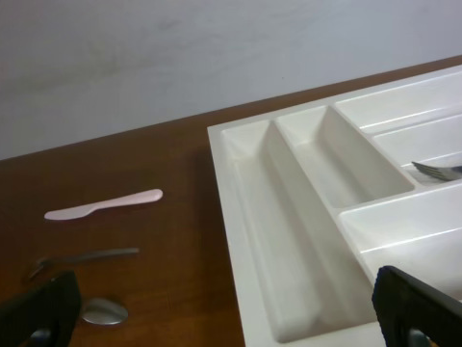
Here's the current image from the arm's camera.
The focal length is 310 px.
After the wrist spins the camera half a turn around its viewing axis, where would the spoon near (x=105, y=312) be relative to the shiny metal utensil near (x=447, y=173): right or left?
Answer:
right
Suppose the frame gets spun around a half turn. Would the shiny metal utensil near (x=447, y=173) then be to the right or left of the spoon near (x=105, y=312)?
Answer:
left
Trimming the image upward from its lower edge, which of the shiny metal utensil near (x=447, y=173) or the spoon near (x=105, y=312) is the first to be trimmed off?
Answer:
the spoon
